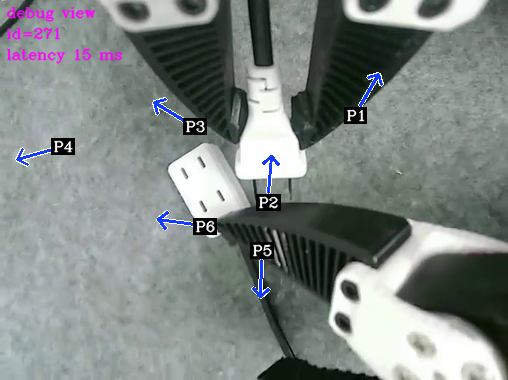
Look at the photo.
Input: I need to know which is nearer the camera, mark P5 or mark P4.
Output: mark P5
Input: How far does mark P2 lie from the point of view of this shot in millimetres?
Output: 134 mm
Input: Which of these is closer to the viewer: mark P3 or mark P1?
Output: mark P1
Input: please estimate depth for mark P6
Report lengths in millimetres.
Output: 225 mm
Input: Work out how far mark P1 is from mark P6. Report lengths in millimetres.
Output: 168 mm
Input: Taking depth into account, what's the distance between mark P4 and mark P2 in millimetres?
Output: 203 mm
